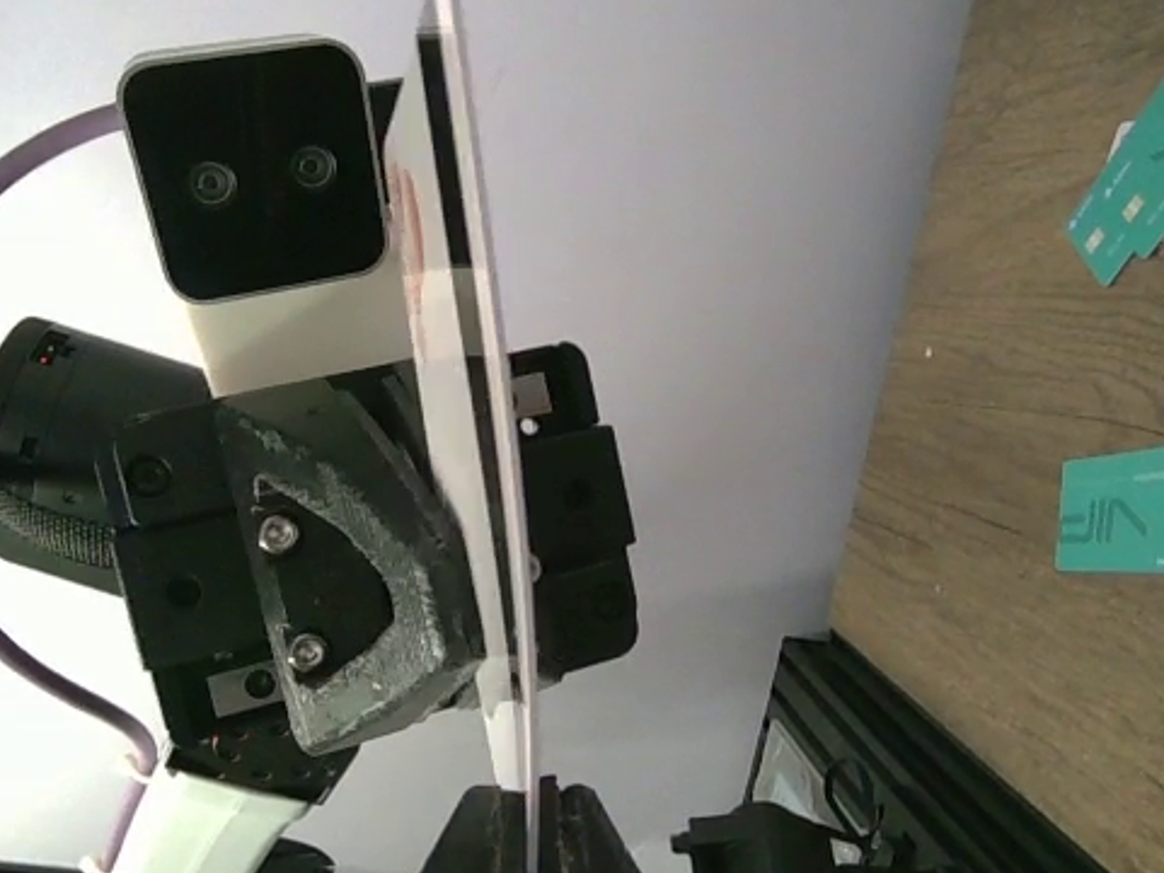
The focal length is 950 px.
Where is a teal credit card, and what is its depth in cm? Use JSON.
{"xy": [1131, 509], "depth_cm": 41.5}
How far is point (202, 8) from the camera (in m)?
0.62
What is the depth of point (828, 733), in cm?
67.5
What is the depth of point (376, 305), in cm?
18.7
